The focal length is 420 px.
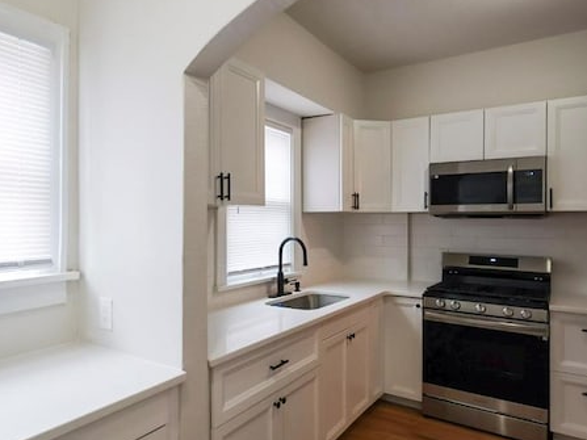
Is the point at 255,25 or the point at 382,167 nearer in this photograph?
the point at 255,25

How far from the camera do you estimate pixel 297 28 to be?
2.85 metres

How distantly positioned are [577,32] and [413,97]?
1.21m

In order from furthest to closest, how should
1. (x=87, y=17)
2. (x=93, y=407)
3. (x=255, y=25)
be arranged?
1. (x=87, y=17)
2. (x=255, y=25)
3. (x=93, y=407)

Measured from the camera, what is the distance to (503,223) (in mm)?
3316

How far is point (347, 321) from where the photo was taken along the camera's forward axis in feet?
8.95

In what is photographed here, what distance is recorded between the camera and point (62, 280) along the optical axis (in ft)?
5.91

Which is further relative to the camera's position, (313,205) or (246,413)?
(313,205)

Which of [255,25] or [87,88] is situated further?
[87,88]

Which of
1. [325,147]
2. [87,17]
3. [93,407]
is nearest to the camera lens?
[93,407]

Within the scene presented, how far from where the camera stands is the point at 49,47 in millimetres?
1799

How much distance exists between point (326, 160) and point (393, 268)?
116 cm

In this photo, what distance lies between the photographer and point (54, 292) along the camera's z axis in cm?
180

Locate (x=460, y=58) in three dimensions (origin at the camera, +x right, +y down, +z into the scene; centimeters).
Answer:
(135, -131, 342)

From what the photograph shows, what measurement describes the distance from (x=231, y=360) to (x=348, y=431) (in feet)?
4.88

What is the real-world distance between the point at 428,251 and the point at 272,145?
161cm

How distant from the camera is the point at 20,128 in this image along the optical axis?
1.70 m

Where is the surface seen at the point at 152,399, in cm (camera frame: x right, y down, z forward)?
(-48, 61, 146)

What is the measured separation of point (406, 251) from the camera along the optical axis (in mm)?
3696

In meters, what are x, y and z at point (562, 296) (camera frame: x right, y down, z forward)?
(1.90, 0.53, 3.01)

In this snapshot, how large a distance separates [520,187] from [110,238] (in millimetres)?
2558

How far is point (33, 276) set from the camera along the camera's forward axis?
1.71 meters

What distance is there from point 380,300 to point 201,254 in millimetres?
1910
